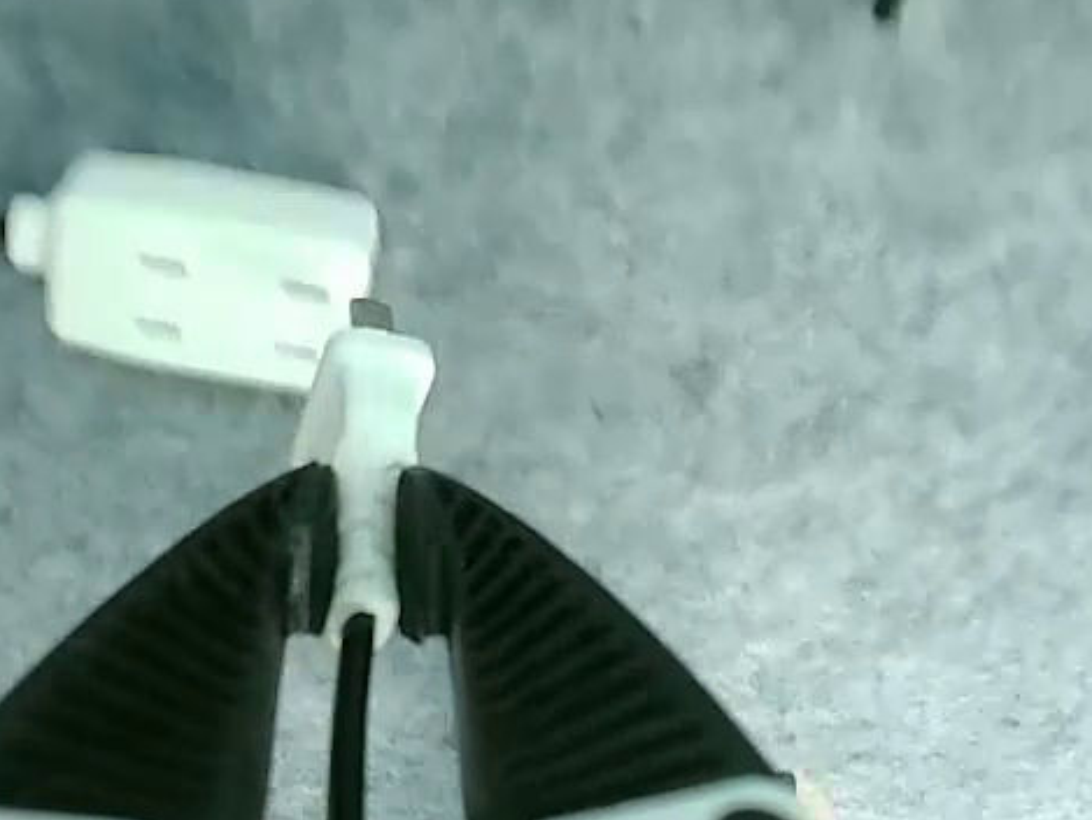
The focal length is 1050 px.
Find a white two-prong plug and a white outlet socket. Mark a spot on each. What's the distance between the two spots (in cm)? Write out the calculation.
White two-prong plug: pixel (364, 408), depth: about 13.9 cm
White outlet socket: pixel (196, 271), depth: about 16.0 cm
Difference in the image plane: about 3.3 cm
Depth difference = 16.0 - 13.9 = 2.1 cm
Total distance = sqrt(difference in the image plane^2 + depth difference^2) = sqrt(3.3^2 + 2.1^2) = 3.9 cm
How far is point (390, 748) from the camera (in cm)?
24.9
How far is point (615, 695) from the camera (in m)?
0.09
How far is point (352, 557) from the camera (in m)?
0.12
